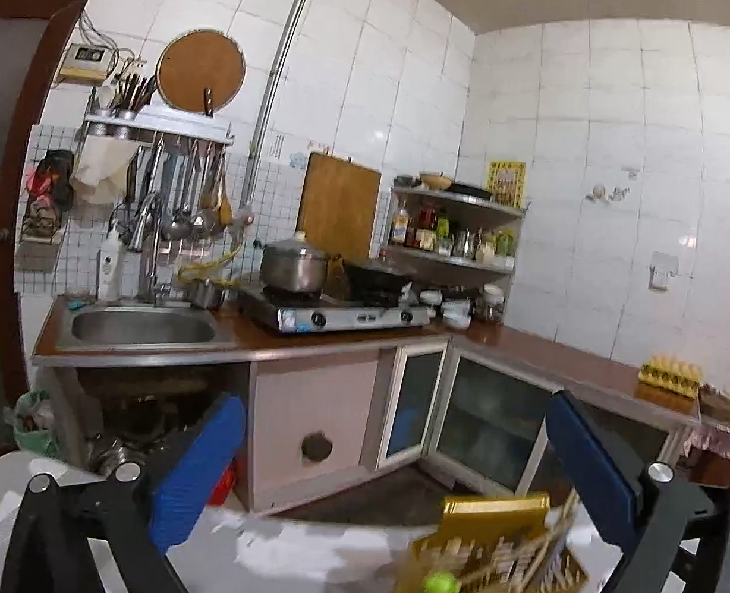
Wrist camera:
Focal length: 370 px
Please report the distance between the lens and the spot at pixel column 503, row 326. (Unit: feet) It's roughly 6.5 feet from the lens.
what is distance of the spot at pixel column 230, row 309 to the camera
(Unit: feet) 4.4 feet.
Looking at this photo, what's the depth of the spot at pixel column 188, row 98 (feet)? Approximately 3.8 feet.
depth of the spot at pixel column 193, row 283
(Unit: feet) Somewhere near 4.3 feet.
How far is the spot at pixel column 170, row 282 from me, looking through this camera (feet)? About 4.1 feet from the camera.
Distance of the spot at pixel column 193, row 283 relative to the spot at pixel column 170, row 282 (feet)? Best guess: 0.3 feet.
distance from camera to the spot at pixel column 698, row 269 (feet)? Its depth is about 3.9 feet.
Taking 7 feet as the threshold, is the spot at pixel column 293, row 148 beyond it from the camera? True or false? false
